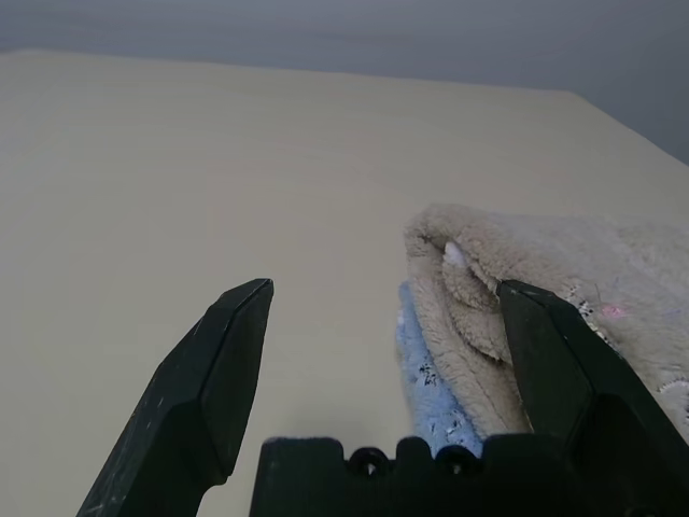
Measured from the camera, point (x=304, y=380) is 19.8 centimeters away.
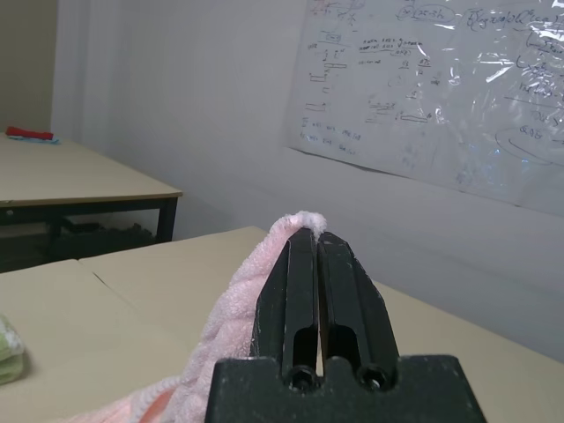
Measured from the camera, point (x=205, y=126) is 184.2 centimeters away.
